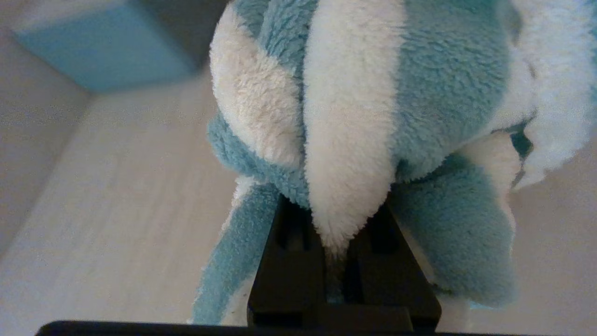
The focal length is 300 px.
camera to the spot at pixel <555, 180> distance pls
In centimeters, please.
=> About 20.7 centimeters from the camera.
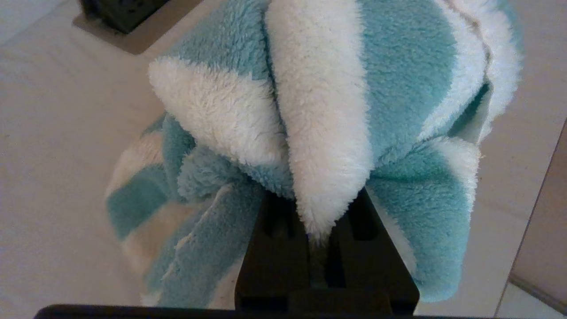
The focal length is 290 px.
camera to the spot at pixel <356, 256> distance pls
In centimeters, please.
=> About 7.7 centimeters from the camera.
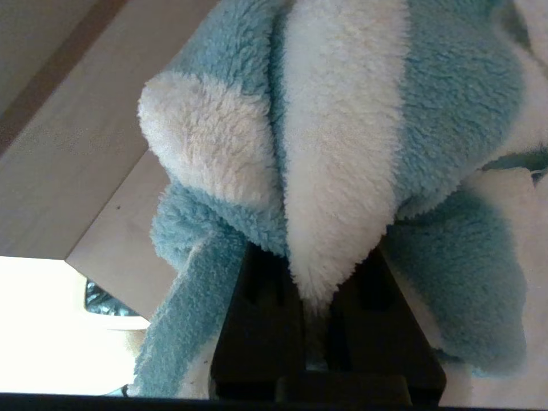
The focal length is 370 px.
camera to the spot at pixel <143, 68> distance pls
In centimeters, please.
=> About 30.7 centimeters from the camera.
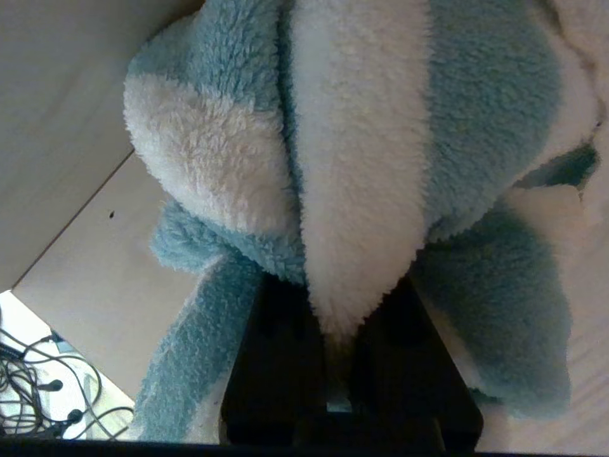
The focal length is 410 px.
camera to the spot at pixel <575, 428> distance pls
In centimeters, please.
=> About 23.9 centimeters from the camera.
